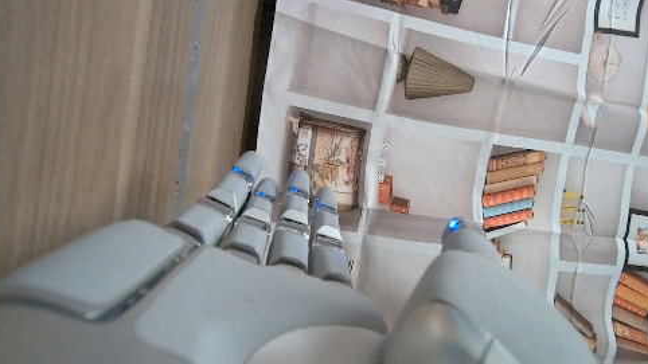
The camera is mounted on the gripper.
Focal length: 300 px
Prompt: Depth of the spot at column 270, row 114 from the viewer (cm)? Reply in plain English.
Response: The spot at column 270, row 114 lies at roughly 47 cm from the camera.

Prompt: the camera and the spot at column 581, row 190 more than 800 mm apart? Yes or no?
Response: No

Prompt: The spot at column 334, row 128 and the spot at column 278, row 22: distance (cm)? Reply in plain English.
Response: As the crow flies, the spot at column 334, row 128 to the spot at column 278, row 22 is 16 cm.

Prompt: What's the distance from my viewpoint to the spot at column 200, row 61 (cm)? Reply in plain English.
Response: Relative to the camera, the spot at column 200, row 61 sits at a depth of 28 cm.

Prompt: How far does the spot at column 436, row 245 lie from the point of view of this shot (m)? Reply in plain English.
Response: The camera is separated from the spot at column 436, row 245 by 0.49 m.

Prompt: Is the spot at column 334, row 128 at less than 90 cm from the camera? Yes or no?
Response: Yes

